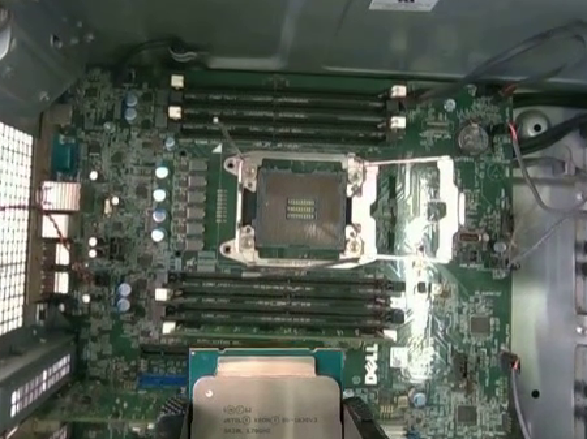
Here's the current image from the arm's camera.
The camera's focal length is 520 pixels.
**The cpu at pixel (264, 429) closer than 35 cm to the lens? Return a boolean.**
true

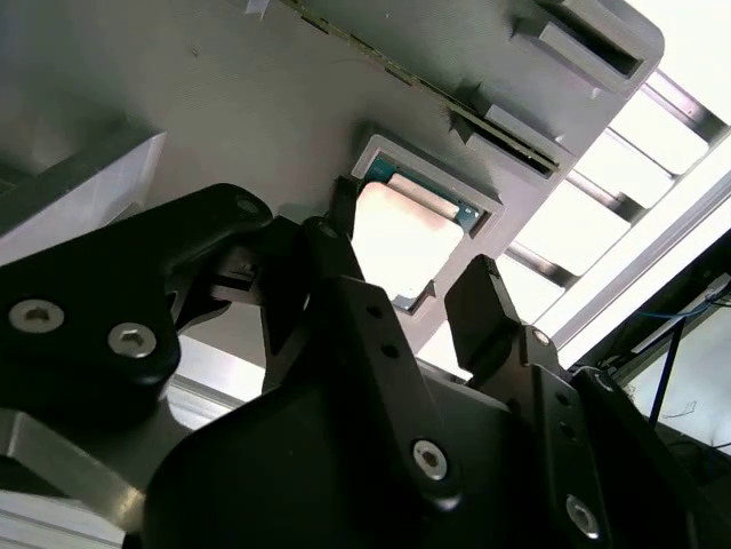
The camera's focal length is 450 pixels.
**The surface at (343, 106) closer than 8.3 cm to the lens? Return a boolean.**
false

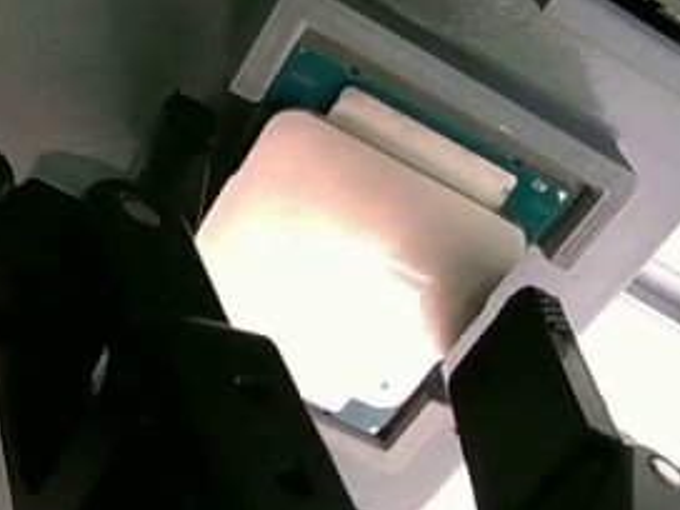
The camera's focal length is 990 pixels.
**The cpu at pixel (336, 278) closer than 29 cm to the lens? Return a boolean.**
true

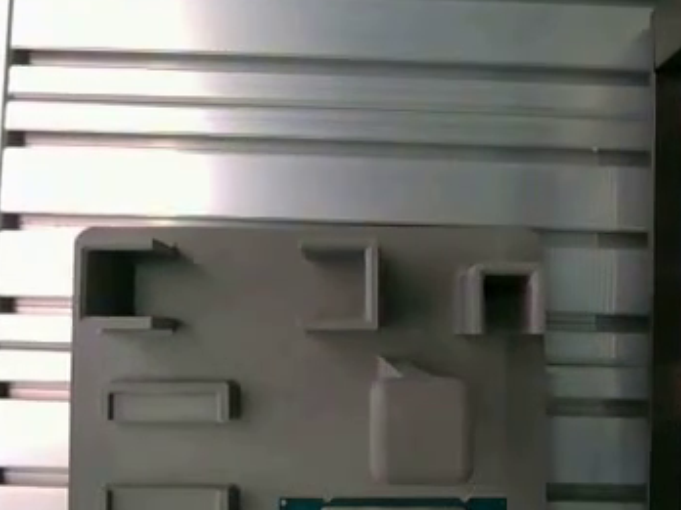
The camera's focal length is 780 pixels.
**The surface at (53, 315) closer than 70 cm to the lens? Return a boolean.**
true

